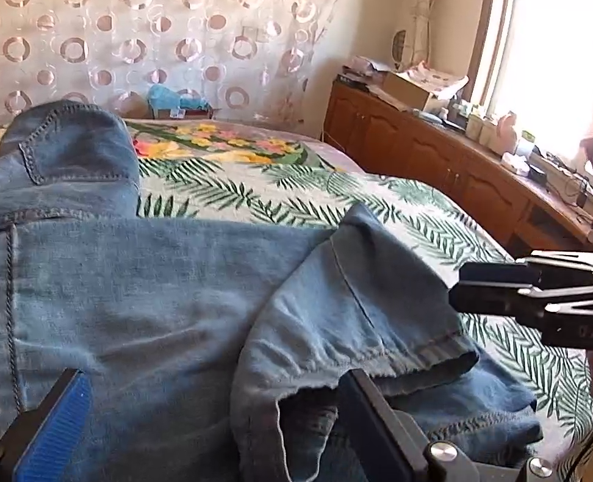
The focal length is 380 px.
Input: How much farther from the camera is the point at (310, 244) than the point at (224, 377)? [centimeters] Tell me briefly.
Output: Looks like 11.0cm.
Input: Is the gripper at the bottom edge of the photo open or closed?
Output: It is open.
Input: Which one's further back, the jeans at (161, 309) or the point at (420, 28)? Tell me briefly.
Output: The point at (420, 28) is more distant.
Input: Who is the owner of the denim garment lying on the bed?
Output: The owner of the garment cannot be determined from the photo.
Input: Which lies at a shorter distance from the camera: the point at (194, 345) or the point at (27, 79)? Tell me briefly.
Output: the point at (194, 345)
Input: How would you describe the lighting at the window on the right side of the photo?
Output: Very bright and overexposed.
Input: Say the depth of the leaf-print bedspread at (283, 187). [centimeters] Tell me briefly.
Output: Close to 45.9cm.
